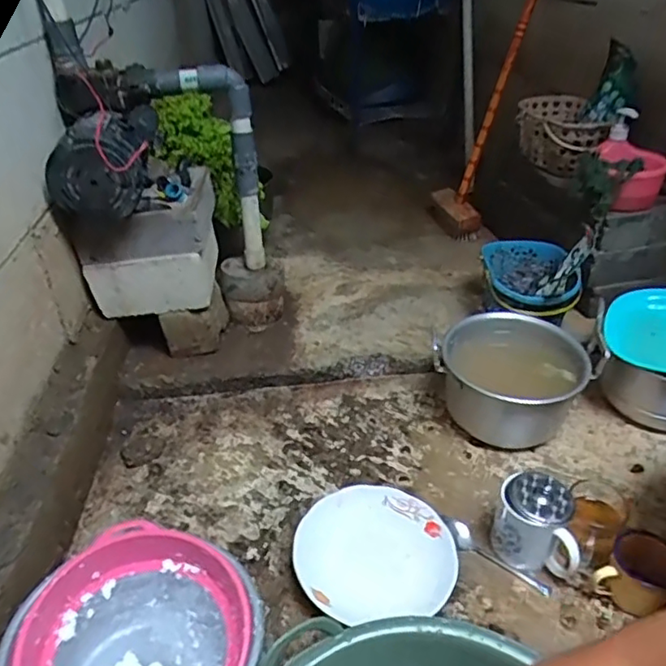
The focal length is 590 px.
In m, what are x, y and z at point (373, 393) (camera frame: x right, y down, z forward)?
(0.069, 0.103, 1.006)

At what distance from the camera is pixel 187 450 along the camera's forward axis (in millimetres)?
895

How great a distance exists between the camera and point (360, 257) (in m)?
1.396

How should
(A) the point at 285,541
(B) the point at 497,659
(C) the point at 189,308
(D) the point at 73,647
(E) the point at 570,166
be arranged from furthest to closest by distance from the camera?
1. (E) the point at 570,166
2. (C) the point at 189,308
3. (A) the point at 285,541
4. (D) the point at 73,647
5. (B) the point at 497,659

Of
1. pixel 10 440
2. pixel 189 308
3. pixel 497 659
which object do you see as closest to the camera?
pixel 497 659

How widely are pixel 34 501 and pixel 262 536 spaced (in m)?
0.279

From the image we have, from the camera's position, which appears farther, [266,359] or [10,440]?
[266,359]

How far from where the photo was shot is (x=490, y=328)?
3.189 ft

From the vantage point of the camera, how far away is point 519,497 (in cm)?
70.5

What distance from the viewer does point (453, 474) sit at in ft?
2.856

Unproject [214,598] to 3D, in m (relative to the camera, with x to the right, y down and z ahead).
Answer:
(-0.129, 0.289, 0.643)

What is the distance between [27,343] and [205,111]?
2.218ft

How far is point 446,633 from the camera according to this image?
1.765 feet

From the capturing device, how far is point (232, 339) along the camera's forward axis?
42.50 inches

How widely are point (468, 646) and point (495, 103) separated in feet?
3.853

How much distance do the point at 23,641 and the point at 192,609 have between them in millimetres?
161

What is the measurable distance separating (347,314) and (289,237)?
0.420 m

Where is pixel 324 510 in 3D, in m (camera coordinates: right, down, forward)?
(-0.011, 0.231, 0.769)

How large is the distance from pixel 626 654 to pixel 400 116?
2077 millimetres

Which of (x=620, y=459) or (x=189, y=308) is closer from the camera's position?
(x=620, y=459)

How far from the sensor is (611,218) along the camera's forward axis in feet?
3.346

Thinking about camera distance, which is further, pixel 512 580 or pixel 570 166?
pixel 570 166

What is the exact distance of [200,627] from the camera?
0.620 metres
